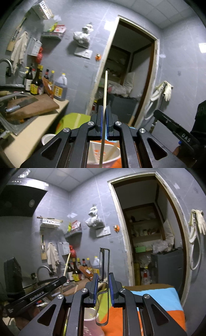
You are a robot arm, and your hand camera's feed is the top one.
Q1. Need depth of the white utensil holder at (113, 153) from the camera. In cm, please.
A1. Roughly 15.7 centimetres.

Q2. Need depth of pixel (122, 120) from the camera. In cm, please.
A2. Roughly 131.4 centimetres.

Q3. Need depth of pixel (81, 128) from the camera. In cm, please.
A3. Roughly 6.8 centimetres.

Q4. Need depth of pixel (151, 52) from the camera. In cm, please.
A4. Roughly 100.4 centimetres.

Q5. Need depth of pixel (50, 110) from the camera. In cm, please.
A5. Roughly 37.1 centimetres.

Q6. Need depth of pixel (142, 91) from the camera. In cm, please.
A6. Roughly 129.1 centimetres.

